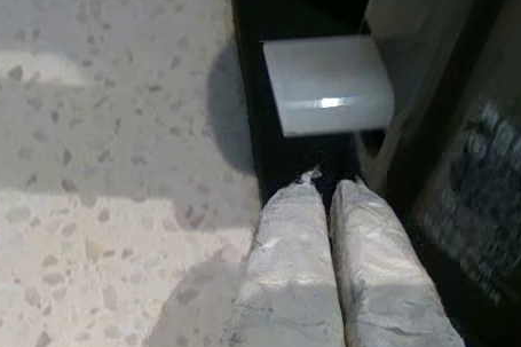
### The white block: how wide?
2.0 cm

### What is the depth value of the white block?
12.1 cm

